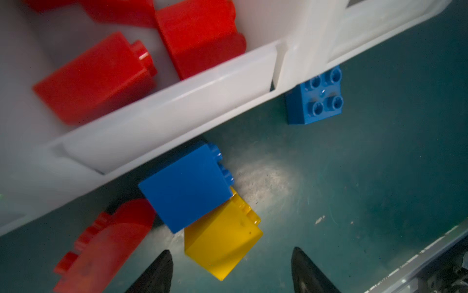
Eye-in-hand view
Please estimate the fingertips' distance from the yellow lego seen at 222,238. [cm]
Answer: 0.8 centimeters
